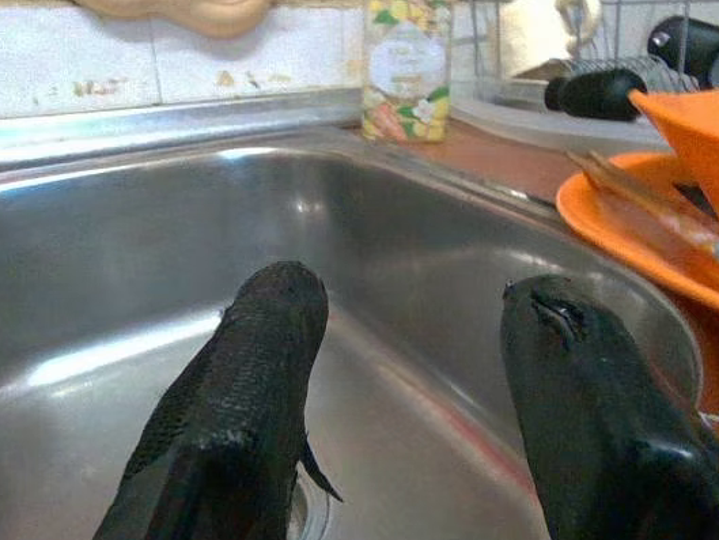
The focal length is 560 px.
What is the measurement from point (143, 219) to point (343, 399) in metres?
0.198

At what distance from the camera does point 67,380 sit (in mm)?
400

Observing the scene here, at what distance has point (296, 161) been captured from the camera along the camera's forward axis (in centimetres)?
43.4

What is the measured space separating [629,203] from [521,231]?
58mm

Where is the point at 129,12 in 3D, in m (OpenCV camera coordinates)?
(-0.180, -0.202, 0.429)

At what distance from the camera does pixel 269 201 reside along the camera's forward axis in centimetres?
44.4

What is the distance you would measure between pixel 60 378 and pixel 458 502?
11.32 inches

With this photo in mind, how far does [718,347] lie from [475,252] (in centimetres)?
16.2

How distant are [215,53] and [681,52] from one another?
0.464m

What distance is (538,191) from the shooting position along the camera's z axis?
1.180 feet

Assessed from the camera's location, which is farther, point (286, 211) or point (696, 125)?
point (286, 211)

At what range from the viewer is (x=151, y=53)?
45.8 cm

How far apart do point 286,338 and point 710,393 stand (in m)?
0.149

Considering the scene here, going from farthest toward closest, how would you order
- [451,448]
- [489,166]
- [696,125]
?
[489,166] > [451,448] > [696,125]

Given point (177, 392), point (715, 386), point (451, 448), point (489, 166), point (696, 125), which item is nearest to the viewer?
point (177, 392)

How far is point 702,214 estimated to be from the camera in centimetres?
22.2

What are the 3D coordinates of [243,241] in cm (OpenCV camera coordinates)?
(-9.4, -2.3, 45.0)

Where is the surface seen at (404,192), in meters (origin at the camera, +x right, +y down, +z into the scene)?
(0.031, -0.054, 0.382)

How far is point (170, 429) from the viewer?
63 millimetres

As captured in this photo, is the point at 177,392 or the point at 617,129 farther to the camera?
the point at 617,129

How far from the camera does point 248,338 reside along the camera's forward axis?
74mm

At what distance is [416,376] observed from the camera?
40.5 centimetres

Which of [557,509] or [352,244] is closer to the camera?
[557,509]
